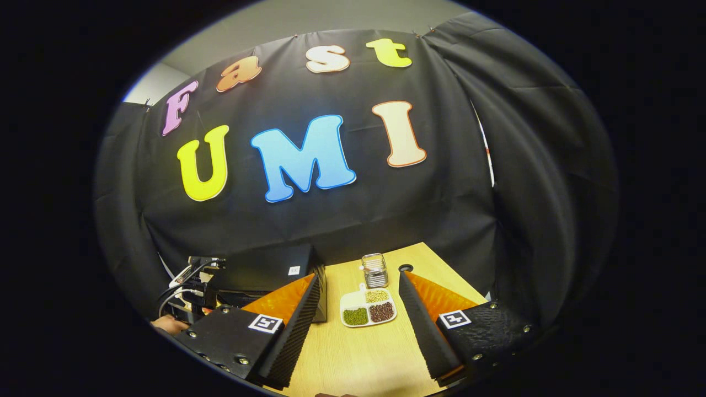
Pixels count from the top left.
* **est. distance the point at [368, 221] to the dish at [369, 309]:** 14.5 inches
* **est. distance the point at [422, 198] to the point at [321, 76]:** 28.1 inches
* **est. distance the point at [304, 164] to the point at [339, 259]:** 17.8 inches
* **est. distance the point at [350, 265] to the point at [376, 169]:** 17.6 inches
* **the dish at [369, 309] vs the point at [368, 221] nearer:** the dish at [369, 309]
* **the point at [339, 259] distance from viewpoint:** 27.7 inches
